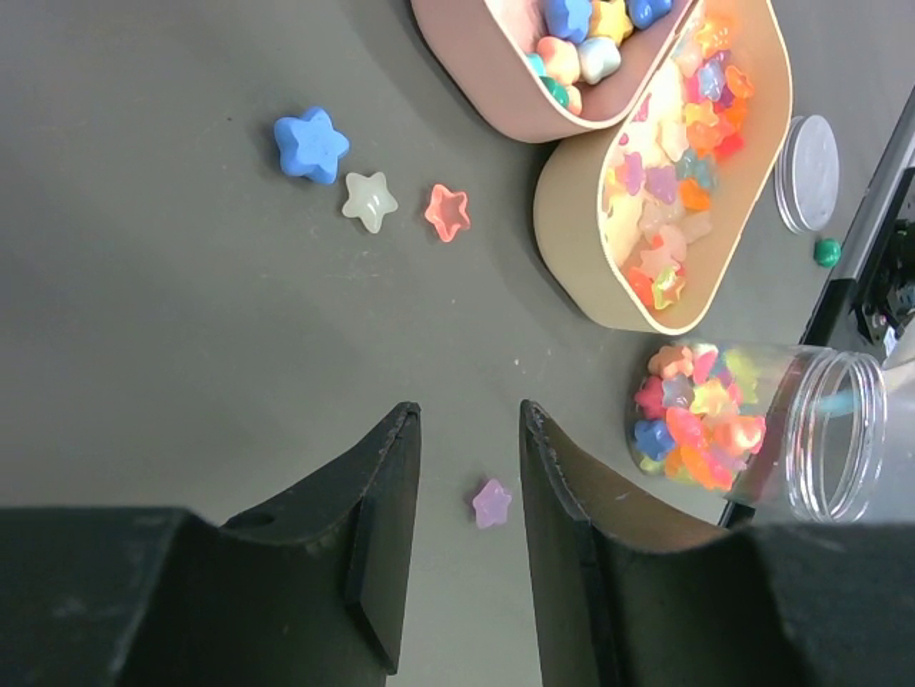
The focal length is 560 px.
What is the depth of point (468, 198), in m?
0.232
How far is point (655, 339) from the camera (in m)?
0.321
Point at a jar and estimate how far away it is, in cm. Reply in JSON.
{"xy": [777, 428], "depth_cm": 25.2}
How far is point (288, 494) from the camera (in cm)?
8.7
